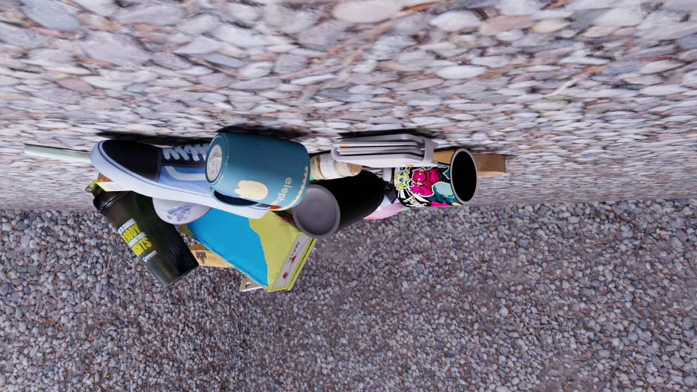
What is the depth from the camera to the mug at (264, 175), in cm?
60.0
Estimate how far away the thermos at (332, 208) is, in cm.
84.6
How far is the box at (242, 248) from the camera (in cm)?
86.4
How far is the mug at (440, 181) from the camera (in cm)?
76.2
